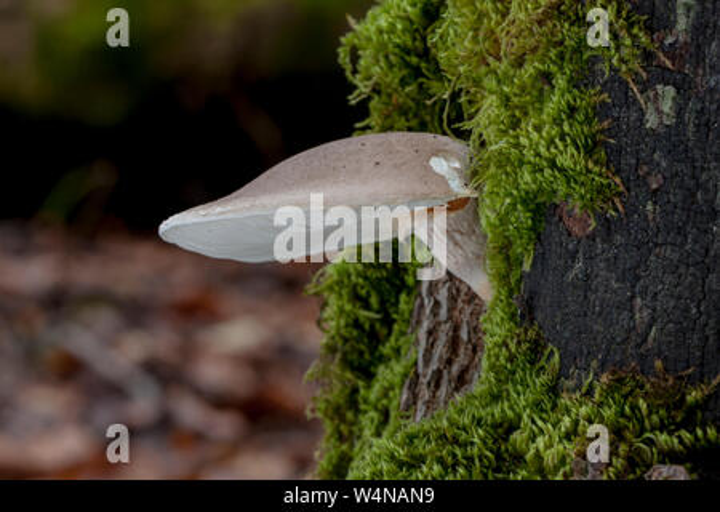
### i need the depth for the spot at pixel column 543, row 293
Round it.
approx. 14 in

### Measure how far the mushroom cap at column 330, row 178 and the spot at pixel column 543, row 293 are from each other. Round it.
approx. 3 in

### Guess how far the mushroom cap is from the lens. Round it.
approx. 13 in

